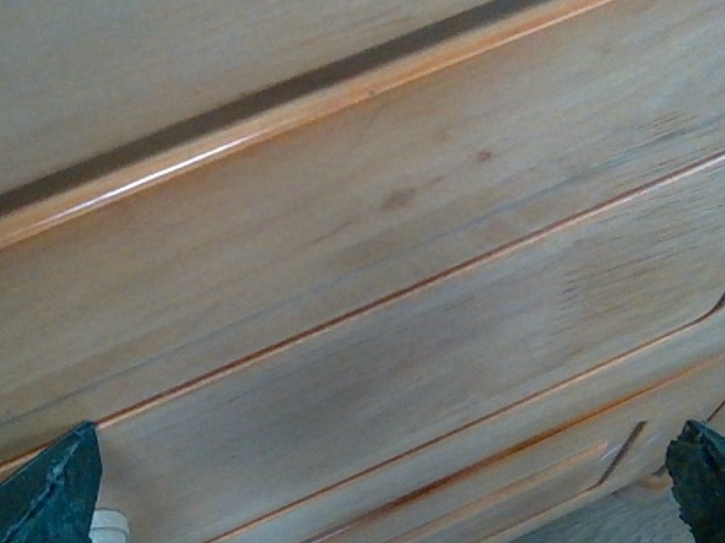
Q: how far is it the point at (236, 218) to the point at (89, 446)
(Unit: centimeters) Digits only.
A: 3.7
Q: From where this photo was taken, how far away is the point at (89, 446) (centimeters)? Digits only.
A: 8.6
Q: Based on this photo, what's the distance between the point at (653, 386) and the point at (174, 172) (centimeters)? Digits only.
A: 16.3
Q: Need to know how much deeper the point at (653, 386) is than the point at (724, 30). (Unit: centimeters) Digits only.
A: 10.9
